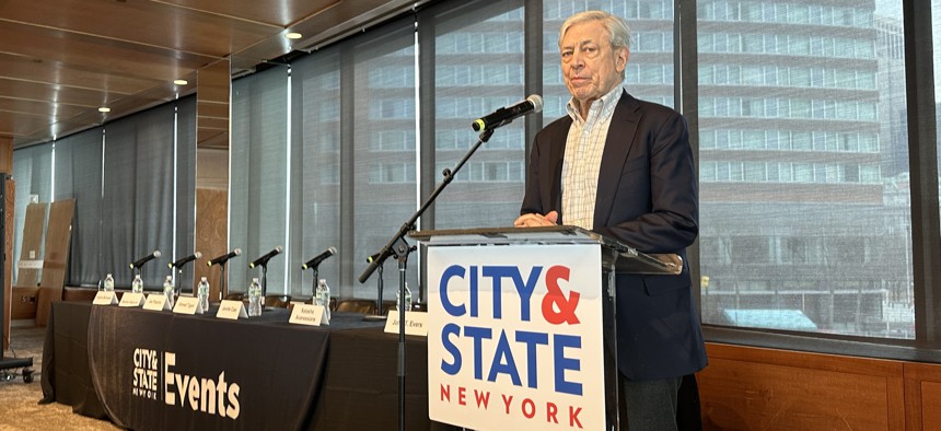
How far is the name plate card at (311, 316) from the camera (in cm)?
307.8
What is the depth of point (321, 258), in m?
3.512
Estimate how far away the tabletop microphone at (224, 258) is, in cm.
414.1
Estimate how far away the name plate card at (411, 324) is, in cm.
259.8
